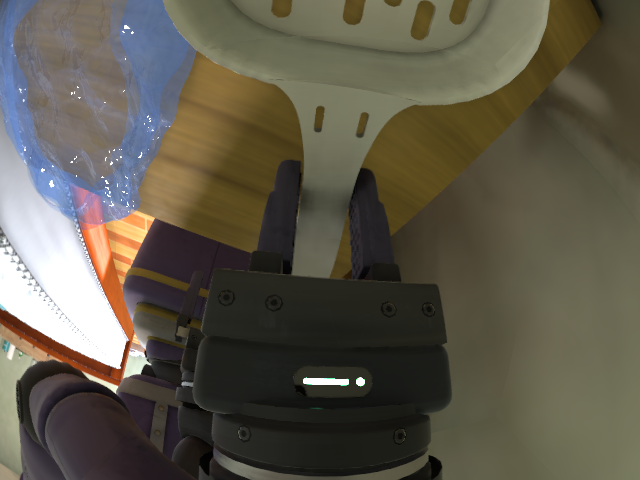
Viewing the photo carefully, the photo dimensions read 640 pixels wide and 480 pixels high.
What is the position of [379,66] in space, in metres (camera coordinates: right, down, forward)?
(0.022, -0.064, 0.079)

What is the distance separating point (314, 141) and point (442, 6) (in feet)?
0.245

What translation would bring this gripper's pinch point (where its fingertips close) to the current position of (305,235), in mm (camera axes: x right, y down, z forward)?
(-11, 29, 13)

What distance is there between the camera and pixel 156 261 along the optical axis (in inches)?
12.71

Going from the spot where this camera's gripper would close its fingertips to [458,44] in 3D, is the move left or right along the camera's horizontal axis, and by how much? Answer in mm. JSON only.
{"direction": "right", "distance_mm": 52}

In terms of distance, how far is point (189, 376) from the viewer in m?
0.178

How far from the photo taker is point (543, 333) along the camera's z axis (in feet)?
0.833

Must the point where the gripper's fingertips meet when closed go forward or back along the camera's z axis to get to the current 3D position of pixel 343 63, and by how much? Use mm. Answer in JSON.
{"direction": "back", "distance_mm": 49}

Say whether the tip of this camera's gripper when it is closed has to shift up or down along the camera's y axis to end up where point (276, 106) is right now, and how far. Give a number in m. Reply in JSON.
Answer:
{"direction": "up", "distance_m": 0.055}

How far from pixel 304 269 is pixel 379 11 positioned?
0.491ft

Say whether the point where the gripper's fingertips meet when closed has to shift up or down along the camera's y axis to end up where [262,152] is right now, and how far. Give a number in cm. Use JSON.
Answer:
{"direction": "up", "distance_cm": 3.2}

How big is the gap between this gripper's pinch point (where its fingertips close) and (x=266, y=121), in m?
0.070

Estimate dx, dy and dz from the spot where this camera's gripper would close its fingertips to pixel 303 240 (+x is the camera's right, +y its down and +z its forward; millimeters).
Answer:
(-12, 32, 17)

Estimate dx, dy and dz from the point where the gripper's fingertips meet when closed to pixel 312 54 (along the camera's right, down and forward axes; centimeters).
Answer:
(-0.5, -3.5, -4.9)

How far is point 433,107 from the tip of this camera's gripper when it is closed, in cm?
9.6

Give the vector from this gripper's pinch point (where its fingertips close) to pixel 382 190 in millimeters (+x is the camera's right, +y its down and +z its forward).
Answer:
(48, -9, 79)

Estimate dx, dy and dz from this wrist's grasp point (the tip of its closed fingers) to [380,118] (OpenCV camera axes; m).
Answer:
(0.018, -0.010, -0.046)

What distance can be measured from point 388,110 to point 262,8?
0.199 ft

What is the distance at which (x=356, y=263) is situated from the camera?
0.323 feet

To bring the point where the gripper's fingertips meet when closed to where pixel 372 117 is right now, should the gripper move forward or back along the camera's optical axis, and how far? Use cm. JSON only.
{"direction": "back", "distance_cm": 4.6}
